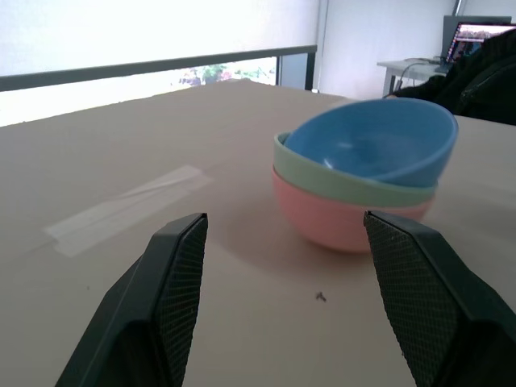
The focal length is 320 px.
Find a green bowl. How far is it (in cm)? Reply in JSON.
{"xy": [305, 173], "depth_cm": 23.5}
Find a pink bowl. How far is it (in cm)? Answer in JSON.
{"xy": [305, 205], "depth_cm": 24.5}
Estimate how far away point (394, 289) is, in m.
0.083
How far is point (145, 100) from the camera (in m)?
0.801
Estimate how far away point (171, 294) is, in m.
0.067
